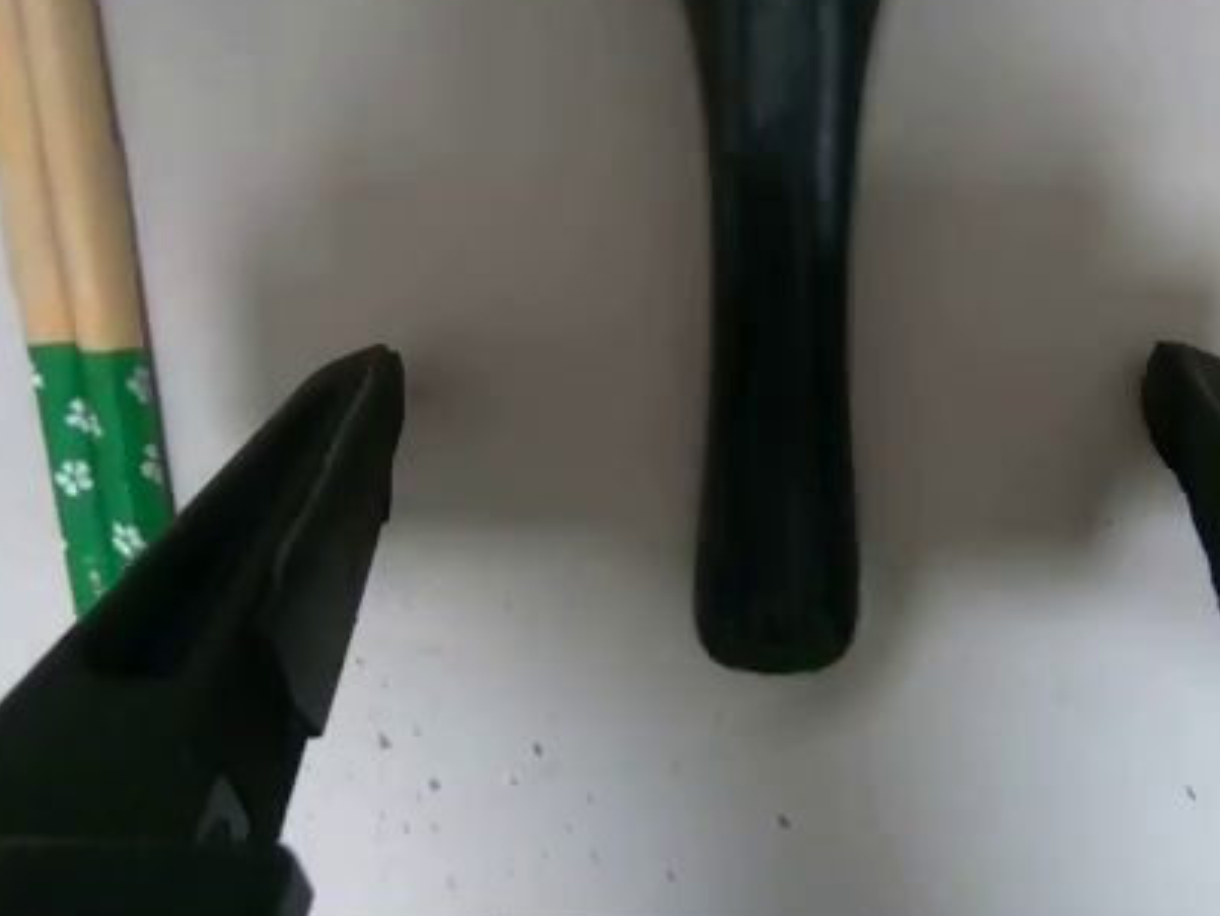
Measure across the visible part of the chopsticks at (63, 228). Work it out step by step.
Actual size ≈ 1.5 cm
Opposite edges: (3, 239), (132, 217)
Apparent size = √((132 - 3)² + (239 - 217)²) = 131 px
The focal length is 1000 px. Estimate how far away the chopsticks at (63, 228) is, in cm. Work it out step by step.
Distance = focal length · actual size / apparent size = 1000 · 1.5 / 131 = 11.5 cm
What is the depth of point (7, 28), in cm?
11.5
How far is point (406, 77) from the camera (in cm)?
11.8
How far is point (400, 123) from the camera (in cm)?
11.9
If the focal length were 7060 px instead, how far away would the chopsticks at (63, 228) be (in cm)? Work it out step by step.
Distance = focal length · actual size / apparent size = 7060 · 1.5 / 131 = 80.8 cm
